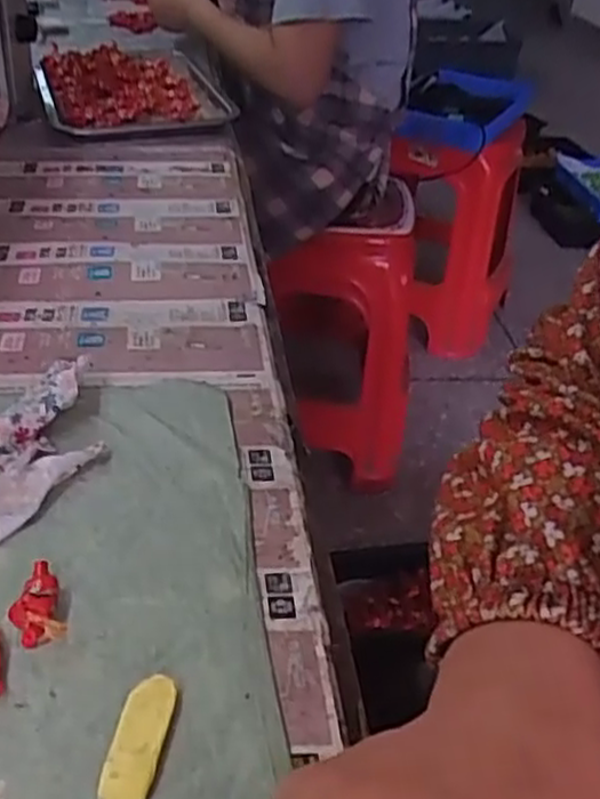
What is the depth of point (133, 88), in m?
0.983
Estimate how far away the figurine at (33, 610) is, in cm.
39.2
